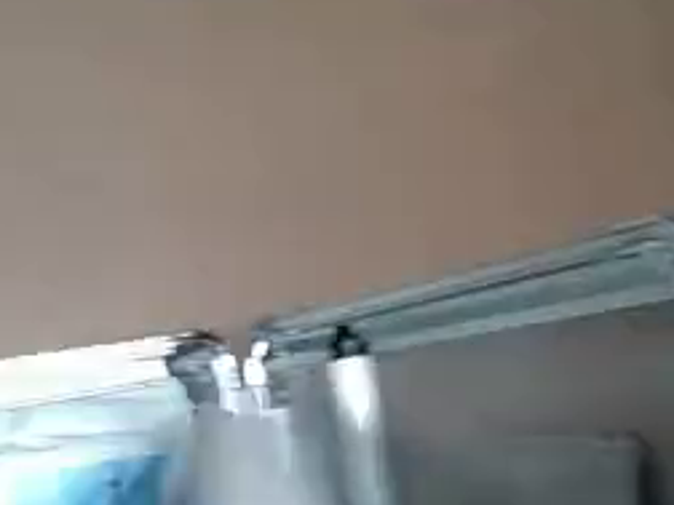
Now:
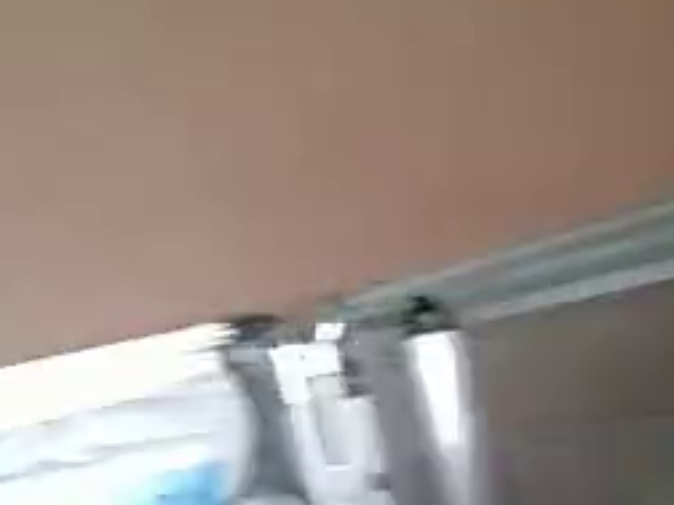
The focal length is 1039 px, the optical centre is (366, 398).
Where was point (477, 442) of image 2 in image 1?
[381, 452]
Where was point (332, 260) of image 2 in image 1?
[289, 287]
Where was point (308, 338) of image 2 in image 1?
[245, 354]
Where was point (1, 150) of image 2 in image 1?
out of view
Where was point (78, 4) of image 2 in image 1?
[76, 45]
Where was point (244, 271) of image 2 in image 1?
[208, 291]
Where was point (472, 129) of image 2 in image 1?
[426, 177]
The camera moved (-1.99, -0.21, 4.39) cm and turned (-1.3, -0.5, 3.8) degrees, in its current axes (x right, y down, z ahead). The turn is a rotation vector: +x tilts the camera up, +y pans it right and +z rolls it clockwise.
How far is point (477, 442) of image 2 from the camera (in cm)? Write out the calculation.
Match in image 1: (381, 452)
Lens distortion: small
Corrected for the turn = (381, 452) rotated by (1.3, 0.5, -3.8) degrees = (393, 427)
Shift in x = 393 - 477 = -84 px
Pixels from centre = 393 - 366 = 27 px
Depth = (focal length * move right - pixels from centre * move ahead) / shift = (1039 * (-1.99) - 27 * 4.39) / (-84) = (-2067.61 - 118.53) / (-84) = -2186.14 / (-84) = 26.0 cm
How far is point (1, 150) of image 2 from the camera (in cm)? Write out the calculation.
Match in image 1: out of view, so can't triangulate
Depth by eye ~ 34.6 cm
